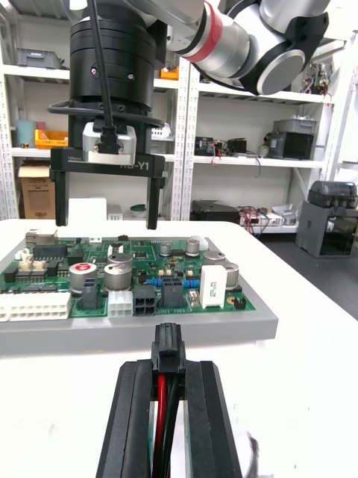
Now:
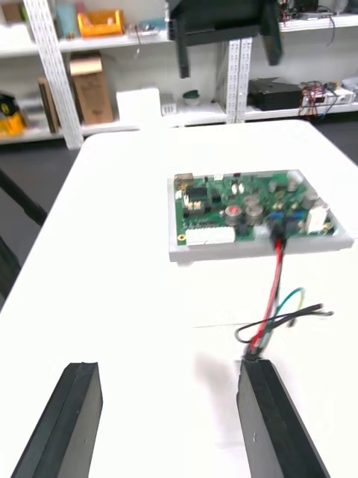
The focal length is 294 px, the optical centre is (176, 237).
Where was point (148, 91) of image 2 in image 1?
[96, 200]
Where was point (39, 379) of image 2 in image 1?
out of view
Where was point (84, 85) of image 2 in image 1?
[31, 188]
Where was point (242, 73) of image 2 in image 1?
[185, 192]
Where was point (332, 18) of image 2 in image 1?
[257, 158]
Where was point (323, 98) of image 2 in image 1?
[257, 219]
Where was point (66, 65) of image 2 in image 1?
[16, 169]
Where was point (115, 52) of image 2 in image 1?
hidden
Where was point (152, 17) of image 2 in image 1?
hidden
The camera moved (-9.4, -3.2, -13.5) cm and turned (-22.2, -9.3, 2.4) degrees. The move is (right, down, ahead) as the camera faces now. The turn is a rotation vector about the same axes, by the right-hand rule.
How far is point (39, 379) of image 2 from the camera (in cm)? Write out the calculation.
In image 1: out of view, so can't triangulate
Depth ≈ 36.6 cm
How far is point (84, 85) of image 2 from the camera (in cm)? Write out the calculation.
In image 1: (31, 188)
Lens distortion: small
With the camera's turn undone = (31, 188) rotated by (22.2, 9.3, -2.4) degrees = (66, 70)
Disparity in x = 66 - 84 = -18 px
Pixels from centre = 66 - 176 = -110 px
Depth = (focal length · move right - pixels from centre · move ahead) / disparity = (294 · (-9.4) - (-110) · (-13.5)) / (-18) = (-2763.6 - 1485) / (-18) = -4248.6 / (-18) = 236.0 cm
